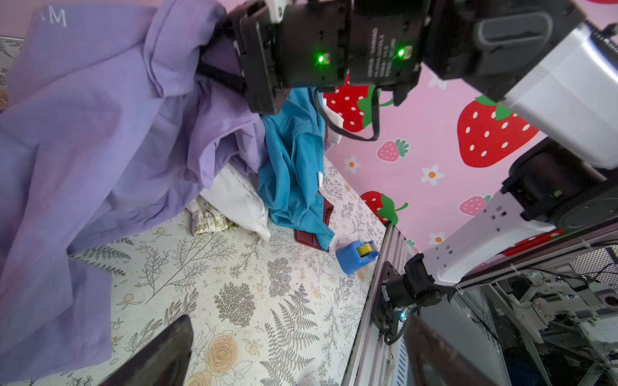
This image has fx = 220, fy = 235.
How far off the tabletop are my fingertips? 0.239m.
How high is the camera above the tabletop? 0.324m.
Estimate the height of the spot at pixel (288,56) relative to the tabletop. 0.280m.
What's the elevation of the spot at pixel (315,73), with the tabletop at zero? 0.284m.
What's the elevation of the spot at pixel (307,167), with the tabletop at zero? 0.135m.
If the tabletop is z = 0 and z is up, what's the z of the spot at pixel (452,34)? 0.346m.
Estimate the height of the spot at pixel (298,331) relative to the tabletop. 0.000m.
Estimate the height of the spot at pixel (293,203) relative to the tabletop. 0.070m.
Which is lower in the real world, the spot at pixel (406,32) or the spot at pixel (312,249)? The spot at pixel (312,249).
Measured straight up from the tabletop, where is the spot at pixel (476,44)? 0.350m.
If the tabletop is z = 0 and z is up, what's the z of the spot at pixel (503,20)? 0.364m.
